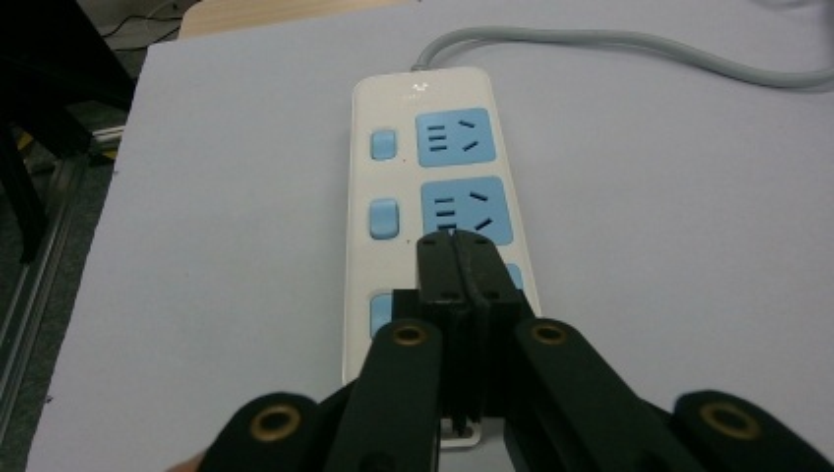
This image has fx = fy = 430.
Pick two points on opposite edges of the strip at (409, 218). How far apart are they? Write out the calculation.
True size ≈ 7.1 cm
Opposite edges: (346, 232), (516, 195)
Size in pixels = √((516 - 346)² + (232 - 195)²) = 174 px
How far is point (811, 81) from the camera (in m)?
0.229
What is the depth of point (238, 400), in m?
0.169
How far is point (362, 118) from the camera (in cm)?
20.6
